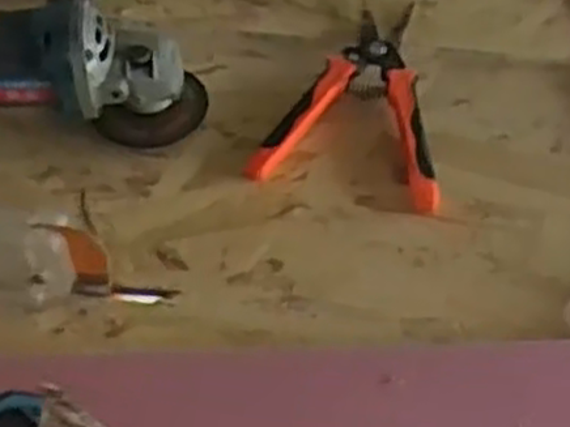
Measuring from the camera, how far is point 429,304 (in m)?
0.632

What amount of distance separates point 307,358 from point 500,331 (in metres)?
0.130

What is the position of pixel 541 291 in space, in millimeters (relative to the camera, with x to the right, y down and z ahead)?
(173, 53, 631)

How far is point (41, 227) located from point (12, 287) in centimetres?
4.7

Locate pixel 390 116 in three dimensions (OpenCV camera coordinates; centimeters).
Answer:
(8.1, -7.4, 72.5)

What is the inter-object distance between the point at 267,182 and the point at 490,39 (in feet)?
0.795

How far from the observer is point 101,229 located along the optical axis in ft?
2.175

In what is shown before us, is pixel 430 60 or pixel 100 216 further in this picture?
pixel 430 60

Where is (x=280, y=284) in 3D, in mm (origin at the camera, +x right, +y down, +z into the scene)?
(-3, 47, 637)

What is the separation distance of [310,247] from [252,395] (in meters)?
0.118

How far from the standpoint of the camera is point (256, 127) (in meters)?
0.730

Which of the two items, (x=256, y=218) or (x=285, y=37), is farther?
(x=285, y=37)

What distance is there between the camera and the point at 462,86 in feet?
2.484

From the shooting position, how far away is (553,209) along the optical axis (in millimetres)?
681

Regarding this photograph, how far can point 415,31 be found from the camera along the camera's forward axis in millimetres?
791

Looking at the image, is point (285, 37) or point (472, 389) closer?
point (472, 389)

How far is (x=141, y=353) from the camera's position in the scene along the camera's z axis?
0.607 m

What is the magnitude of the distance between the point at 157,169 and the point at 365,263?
16.7 centimetres

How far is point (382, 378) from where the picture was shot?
57.9 cm

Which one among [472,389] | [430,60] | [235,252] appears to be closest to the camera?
[472,389]

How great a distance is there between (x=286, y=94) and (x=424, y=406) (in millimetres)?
294

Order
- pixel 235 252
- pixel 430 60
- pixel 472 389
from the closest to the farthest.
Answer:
pixel 472 389 → pixel 235 252 → pixel 430 60

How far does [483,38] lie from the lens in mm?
790
